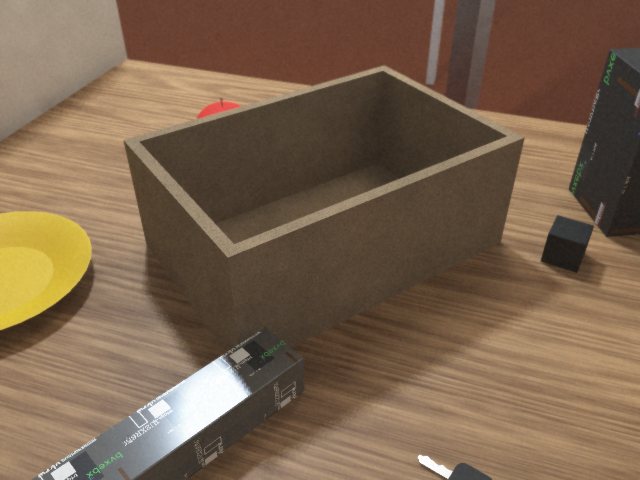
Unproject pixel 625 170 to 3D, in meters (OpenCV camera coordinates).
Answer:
(0.294, -0.067, 0.596)

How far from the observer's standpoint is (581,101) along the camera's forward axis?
2.869 meters

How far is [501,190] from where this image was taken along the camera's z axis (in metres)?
0.582

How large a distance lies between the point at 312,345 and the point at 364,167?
0.286 m

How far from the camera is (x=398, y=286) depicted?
0.566 m

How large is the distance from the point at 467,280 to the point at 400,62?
2832mm

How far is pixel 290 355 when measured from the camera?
1.514ft

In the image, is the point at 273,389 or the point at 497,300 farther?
the point at 497,300

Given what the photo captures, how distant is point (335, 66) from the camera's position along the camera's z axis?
10.476ft

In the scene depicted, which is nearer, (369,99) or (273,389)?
(273,389)

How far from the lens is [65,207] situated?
26.81 inches

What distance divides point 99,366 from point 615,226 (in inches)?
20.07

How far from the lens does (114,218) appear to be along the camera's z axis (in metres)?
0.665

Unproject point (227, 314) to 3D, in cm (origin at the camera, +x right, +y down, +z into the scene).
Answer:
(-7.1, 5.7, 47.4)

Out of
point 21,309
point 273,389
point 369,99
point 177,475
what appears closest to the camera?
point 177,475

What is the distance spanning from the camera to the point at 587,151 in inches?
26.04

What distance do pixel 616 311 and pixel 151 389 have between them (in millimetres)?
406

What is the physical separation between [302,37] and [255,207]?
306.0 cm

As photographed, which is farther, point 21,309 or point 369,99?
point 369,99

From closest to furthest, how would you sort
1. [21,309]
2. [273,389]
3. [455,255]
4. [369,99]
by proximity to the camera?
1. [273,389]
2. [21,309]
3. [455,255]
4. [369,99]

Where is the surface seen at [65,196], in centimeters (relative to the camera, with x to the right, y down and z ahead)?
(-28.7, -4.9, 69.8)

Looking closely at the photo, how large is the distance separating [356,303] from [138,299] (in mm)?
199

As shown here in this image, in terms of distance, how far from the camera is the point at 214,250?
444 millimetres
